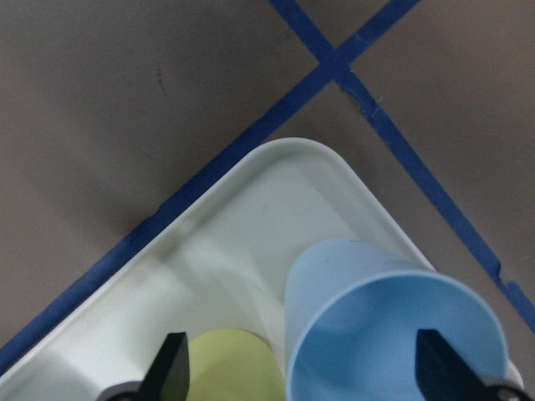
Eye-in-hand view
Distance from the claw tips to the IKEA cup at (359, 301) is estimated at 0.062 meters.
